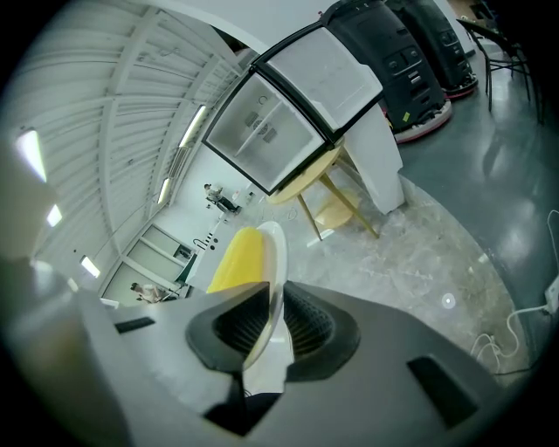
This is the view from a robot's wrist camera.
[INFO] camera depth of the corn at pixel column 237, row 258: 13.0 cm
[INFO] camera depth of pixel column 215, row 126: 49.6 cm
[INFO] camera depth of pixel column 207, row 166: 374.3 cm
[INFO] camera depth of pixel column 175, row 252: 427.9 cm
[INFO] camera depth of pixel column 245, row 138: 71.0 cm
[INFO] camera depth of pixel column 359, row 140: 56.4 cm
